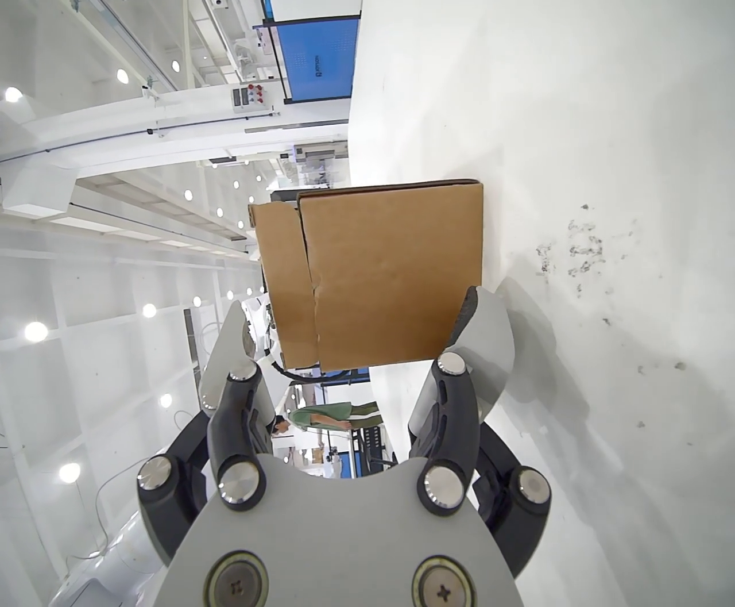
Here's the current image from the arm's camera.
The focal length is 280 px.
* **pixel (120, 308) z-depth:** 3.69 meters
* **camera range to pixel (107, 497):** 3.20 meters
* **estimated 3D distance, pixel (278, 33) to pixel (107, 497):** 5.24 meters
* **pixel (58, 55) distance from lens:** 2.63 meters
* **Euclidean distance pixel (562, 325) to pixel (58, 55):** 4.83 meters
